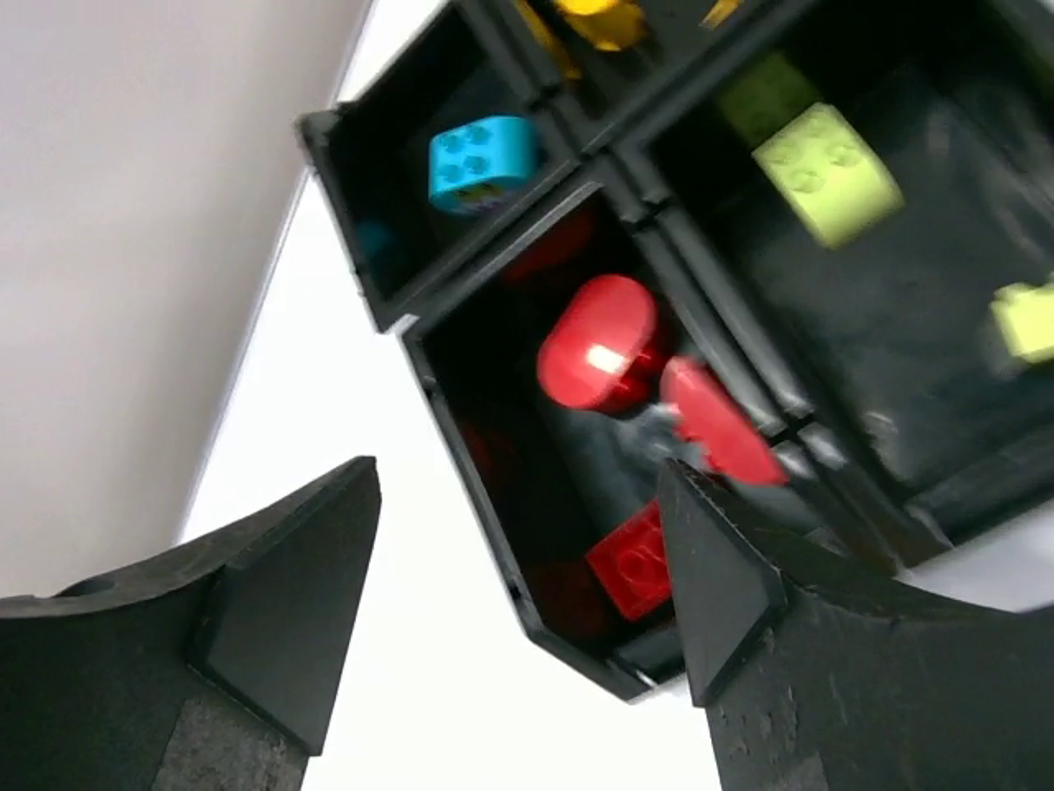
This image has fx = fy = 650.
Input: Does the yellow lego seen at [1023, 308] appear somewhere other than left of the photo's centre?
Output: Yes
Input: Pick the item nearer the photo's left edge: the yellow rectangular plastic brick seen at [832, 180] or the yellow lego seen at [1023, 308]?
Output: The yellow rectangular plastic brick
Input: Which way does the yellow rectangular plastic brick seen at [832, 180] travel if it's shoved inward, toward the photo's middle, right or left?
Output: Left
